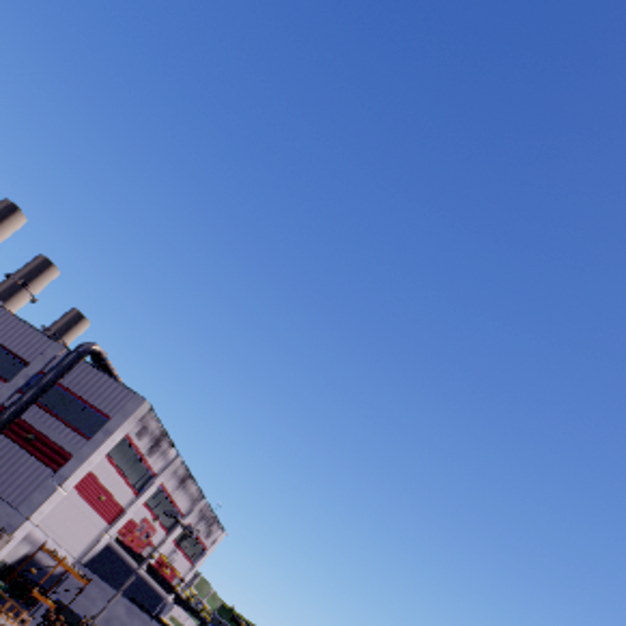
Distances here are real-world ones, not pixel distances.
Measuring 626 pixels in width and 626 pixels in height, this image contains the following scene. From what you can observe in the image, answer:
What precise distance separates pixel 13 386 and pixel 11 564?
11982mm

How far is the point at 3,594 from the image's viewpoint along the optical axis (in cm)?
4120

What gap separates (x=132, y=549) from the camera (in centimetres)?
5141

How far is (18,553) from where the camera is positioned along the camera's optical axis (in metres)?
44.2

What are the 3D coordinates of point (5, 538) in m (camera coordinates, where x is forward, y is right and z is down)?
(36.64, -15.31, 11.85)

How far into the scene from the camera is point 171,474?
5453 cm

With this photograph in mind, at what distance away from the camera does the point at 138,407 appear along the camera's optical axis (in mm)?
47469

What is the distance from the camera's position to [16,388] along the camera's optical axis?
4962cm

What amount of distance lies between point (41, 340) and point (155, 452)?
37.1 ft

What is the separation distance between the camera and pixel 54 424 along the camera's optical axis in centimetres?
4764

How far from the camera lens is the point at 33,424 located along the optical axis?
157 ft

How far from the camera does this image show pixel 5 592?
42.8 metres

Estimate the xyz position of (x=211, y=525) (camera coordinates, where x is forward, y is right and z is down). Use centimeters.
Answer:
(6408, -887, 2023)

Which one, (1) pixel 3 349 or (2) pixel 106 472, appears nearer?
(2) pixel 106 472

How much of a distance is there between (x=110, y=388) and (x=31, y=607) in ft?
51.3

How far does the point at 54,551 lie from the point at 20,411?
9196mm

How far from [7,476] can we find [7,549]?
15.5 ft

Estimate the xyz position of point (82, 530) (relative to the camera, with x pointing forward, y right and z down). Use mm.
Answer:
(48524, -15305, 15291)

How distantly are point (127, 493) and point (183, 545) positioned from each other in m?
12.2
